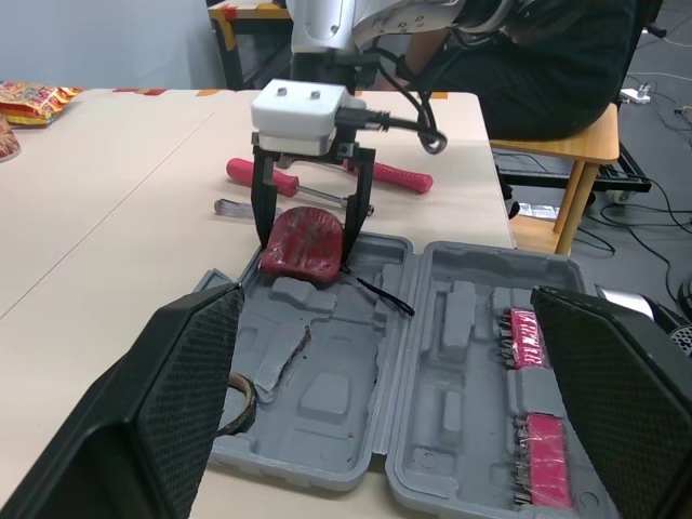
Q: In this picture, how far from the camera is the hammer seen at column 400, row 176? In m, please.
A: It's roughly 0.435 m from the lens.
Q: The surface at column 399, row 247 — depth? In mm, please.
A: I'd say 340 mm.
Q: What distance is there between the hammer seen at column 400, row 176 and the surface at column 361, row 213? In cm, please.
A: Estimated: 13.2 cm.
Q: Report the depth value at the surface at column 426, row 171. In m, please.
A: Close to 0.467 m.
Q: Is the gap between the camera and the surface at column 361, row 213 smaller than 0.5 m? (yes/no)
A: yes
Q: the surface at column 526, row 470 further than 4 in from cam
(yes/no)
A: yes
